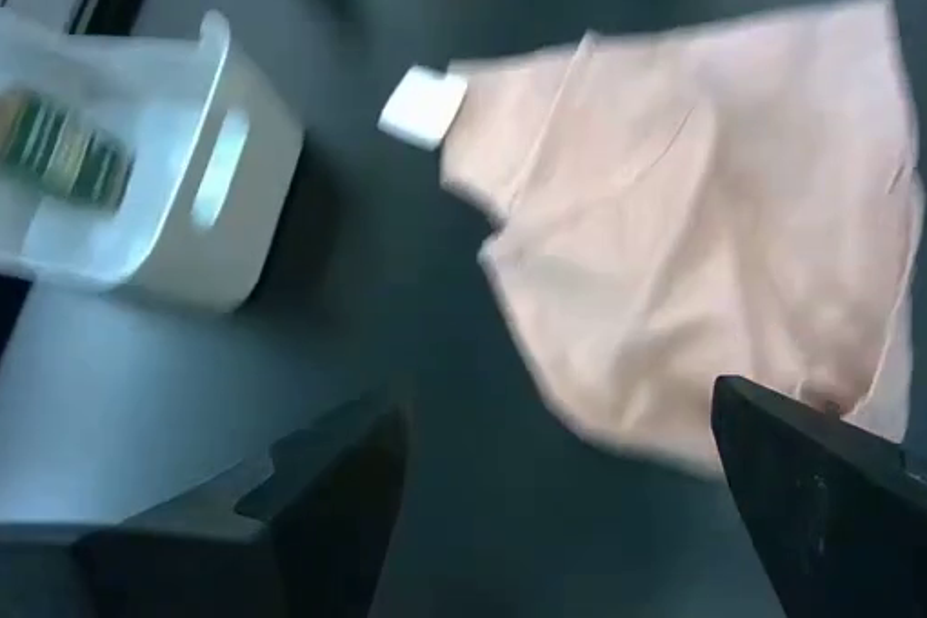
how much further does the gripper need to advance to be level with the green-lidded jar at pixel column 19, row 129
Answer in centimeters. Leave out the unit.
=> 22
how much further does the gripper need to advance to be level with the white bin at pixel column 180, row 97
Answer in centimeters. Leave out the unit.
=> 28
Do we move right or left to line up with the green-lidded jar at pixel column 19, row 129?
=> left
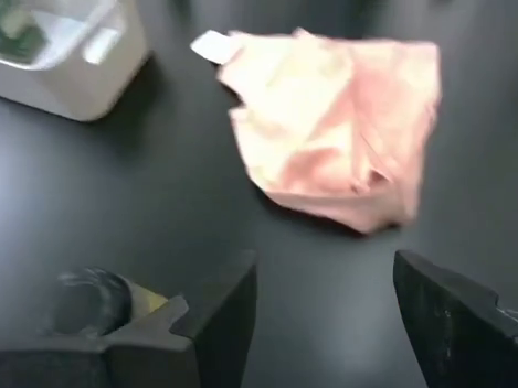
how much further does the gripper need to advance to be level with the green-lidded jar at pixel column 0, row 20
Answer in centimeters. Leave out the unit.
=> 29
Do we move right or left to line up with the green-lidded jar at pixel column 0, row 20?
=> left
